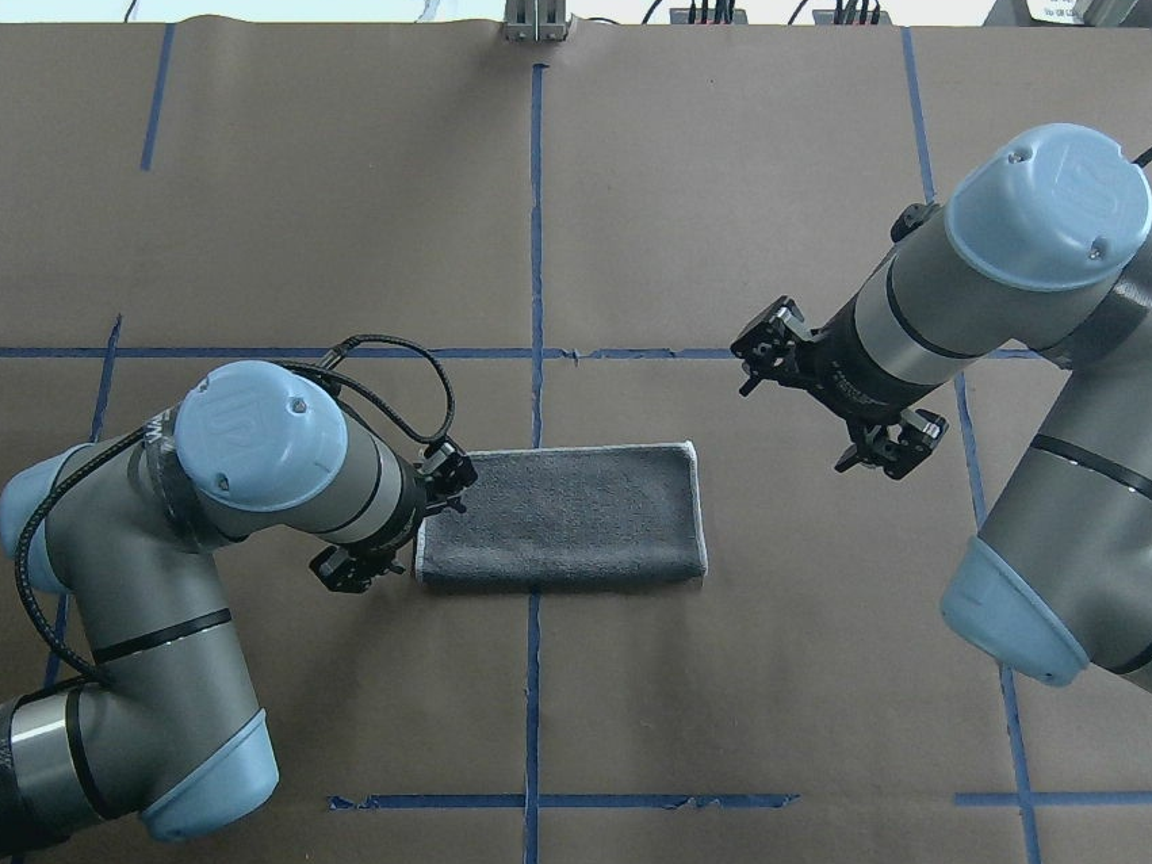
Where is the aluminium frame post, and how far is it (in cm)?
(535, 11), 99.2 cm
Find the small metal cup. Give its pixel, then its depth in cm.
(1102, 3), 107.7 cm
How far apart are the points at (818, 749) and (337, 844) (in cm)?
39.1
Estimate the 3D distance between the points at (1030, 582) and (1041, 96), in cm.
77.1
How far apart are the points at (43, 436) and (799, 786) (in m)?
0.727
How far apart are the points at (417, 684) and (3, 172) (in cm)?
68.4
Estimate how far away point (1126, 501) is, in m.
0.450
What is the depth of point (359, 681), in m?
0.789
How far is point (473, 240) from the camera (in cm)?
94.0
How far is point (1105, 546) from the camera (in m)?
0.452
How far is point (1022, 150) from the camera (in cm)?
42.1
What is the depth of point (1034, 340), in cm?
47.1
